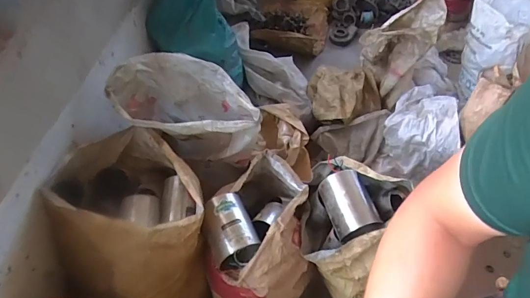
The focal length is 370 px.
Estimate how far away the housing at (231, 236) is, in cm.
98.4
